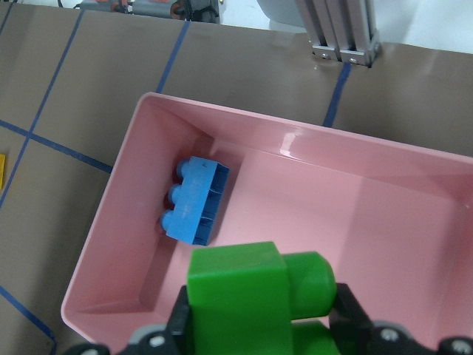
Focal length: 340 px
Does the pink box at pixel (381,206) lie on the left-hand or right-hand side of the gripper?
A. left B. right
B. right
Is the gripper going to be short of the pink box at pixel (381,206) even after moving 26 centimetres in the direction it points?
A. Yes B. No
B. No
